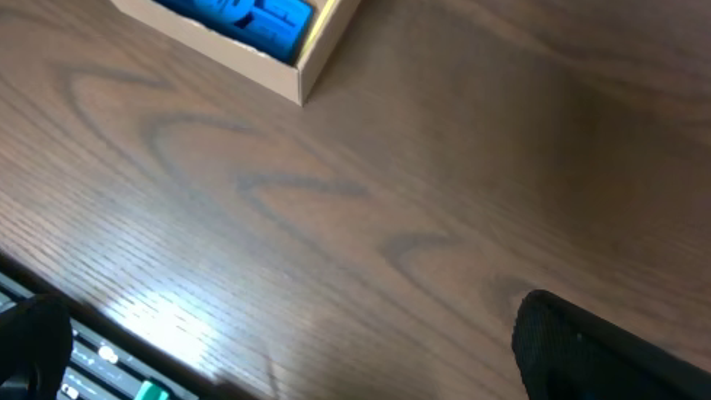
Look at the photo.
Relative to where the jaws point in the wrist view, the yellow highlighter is 1.1 inches up.
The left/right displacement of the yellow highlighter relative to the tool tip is 1.0 inches right.
